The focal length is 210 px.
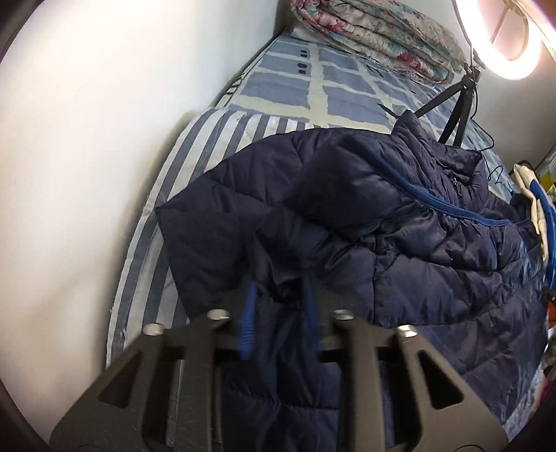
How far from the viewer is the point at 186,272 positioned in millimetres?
127

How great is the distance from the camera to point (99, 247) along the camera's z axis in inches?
4.79

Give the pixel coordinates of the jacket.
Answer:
(399, 222)

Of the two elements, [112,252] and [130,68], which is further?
[112,252]

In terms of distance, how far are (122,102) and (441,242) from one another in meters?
0.300

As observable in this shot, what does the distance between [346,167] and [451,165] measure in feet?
0.821

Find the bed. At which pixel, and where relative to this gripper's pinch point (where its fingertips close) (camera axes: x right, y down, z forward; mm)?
[195,163], offset (-79, -89, 54)

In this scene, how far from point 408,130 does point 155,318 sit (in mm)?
324

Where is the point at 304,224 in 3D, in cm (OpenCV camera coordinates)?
(1.6, 0.2, 13.5)

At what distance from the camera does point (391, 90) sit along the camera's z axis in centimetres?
44.8

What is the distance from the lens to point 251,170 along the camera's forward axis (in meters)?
0.176

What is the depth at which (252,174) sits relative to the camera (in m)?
0.174

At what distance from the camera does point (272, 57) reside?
1.394 ft

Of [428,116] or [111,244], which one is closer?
[111,244]

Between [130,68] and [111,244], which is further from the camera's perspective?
[111,244]

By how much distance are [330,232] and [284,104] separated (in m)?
0.241

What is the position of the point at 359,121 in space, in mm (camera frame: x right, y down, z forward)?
(127, -158, 297)

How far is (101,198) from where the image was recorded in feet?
0.389

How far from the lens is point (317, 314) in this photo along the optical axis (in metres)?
0.076
